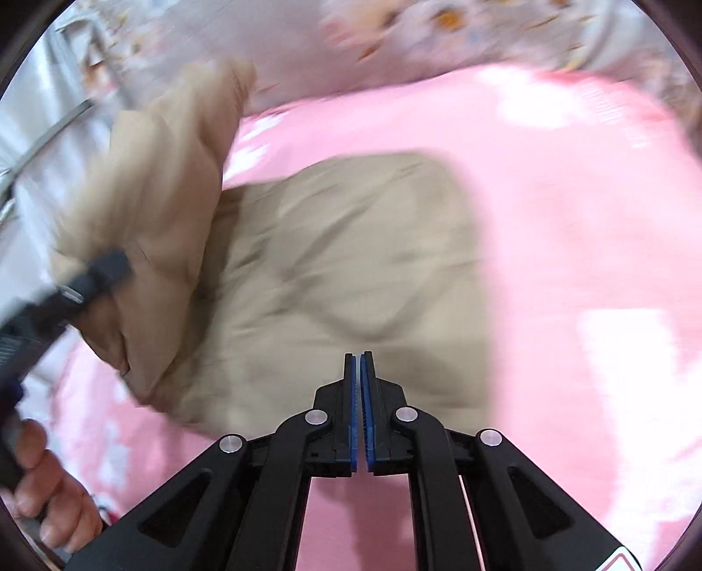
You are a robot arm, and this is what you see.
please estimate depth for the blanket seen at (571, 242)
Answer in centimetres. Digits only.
20.0

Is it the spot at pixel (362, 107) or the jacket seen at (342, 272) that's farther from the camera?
spot at pixel (362, 107)

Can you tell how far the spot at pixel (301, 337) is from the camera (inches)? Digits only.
8.0

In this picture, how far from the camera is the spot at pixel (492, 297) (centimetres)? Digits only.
20.1

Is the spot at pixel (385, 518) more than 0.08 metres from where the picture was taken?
yes

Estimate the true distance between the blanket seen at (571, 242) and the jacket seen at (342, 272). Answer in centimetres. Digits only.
22.5

